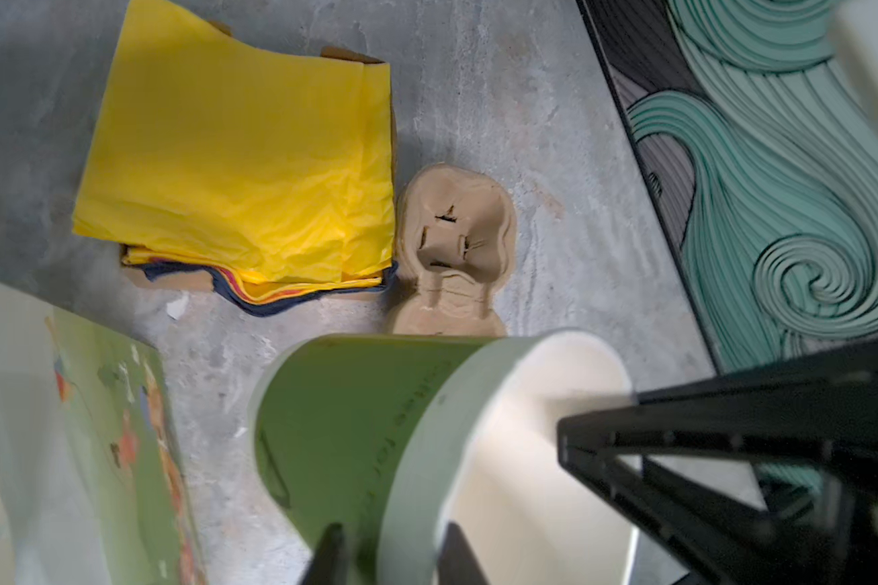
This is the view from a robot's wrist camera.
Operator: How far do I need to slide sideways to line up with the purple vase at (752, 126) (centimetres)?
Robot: The camera can't see the purple vase from here.
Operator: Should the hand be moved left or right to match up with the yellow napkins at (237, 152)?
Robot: left
